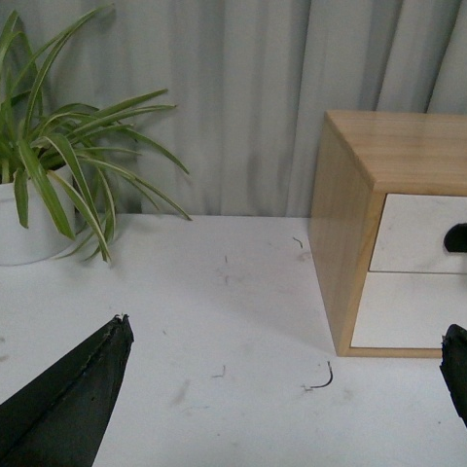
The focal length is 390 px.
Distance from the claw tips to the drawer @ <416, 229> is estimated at 28 cm.
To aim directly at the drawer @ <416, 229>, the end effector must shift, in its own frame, down.
